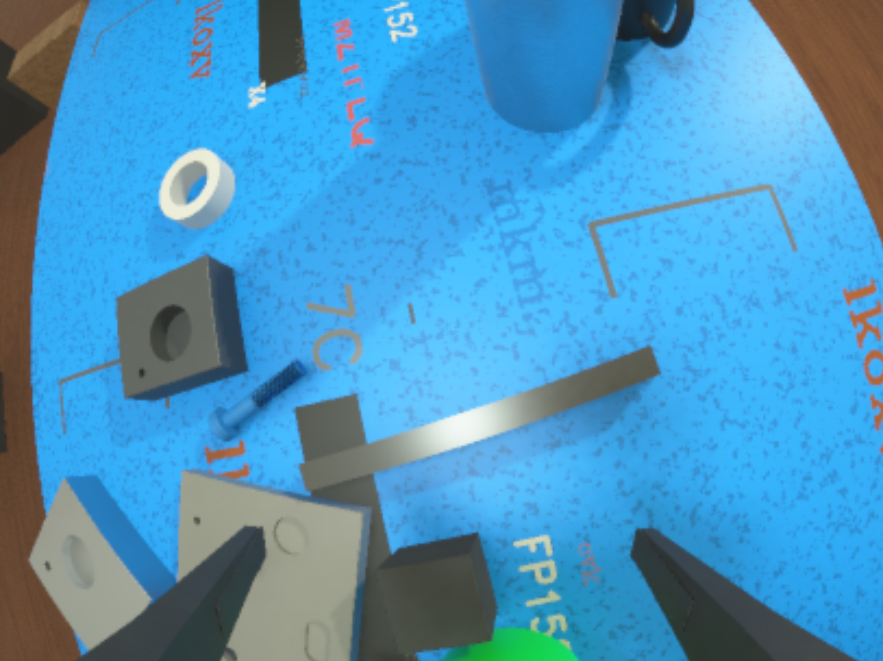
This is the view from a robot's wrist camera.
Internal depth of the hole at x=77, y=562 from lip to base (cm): 0.8 centimetres
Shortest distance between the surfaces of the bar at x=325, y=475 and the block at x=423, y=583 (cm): 4.1 centimetres
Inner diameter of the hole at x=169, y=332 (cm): 3.2 centimetres
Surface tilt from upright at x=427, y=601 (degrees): 90°
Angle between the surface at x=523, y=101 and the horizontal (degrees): 88°
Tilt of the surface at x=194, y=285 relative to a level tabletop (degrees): 0°
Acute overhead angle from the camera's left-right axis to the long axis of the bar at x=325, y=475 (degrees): 18°
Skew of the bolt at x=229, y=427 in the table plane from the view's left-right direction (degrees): 34°
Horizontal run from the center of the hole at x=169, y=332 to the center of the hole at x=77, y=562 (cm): 17.2 centimetres
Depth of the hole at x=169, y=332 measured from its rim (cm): 1.5 centimetres
